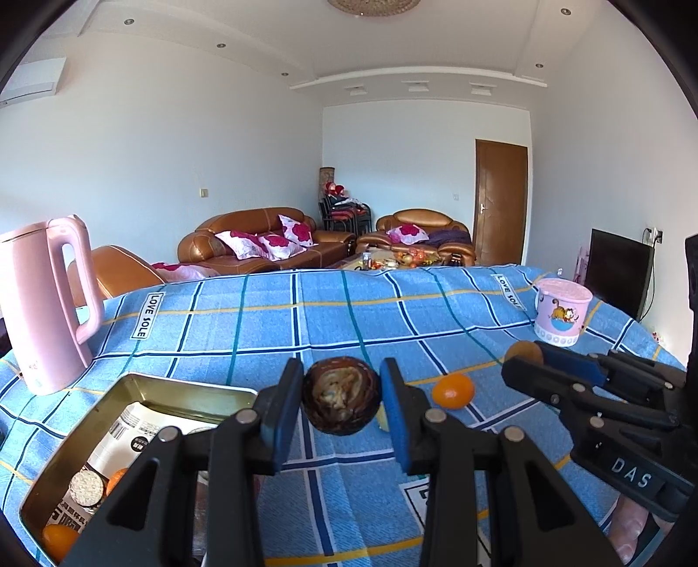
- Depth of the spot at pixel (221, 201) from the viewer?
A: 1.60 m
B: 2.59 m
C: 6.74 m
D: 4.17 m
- B: 2.59 m
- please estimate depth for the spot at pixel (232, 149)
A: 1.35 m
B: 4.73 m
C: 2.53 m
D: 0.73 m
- C: 2.53 m
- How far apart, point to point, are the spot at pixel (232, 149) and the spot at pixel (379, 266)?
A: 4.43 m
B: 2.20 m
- B: 2.20 m
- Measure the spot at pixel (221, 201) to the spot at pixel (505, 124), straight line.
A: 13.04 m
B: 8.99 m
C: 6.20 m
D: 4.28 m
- D: 4.28 m
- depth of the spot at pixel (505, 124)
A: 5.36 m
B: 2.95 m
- B: 2.95 m
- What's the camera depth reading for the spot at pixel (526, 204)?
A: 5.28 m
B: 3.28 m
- B: 3.28 m
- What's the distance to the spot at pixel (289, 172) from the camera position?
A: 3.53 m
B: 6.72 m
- A: 3.53 m
